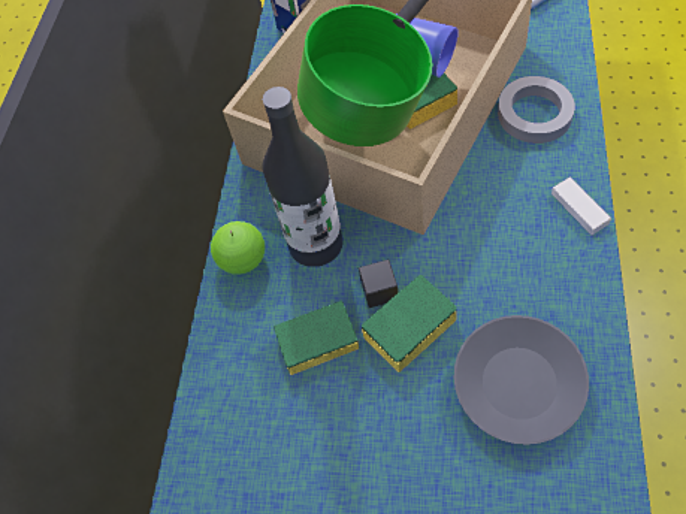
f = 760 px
Say whether the cube at pixel (378, 283) is located less than 2000 mm from the camera that shot this. (Y/N)
=> Y
Distance from camera: which is greater, the spot at (447, 8) or the sponge at pixel (410, 323)?
=> the spot at (447, 8)
the depth at the spot at (555, 416) in mm?
=> 891 mm
Could you tell me how far apart the spot at (384, 162) and the sponge at pixel (410, 323) really are in mm?
=> 282 mm
At what distance from the camera does the spot at (384, 162) appear in mm?
=> 1113 mm
Checking: how far is the cube at pixel (378, 283) from the spot at (655, 15) in mm?
=> 1605 mm
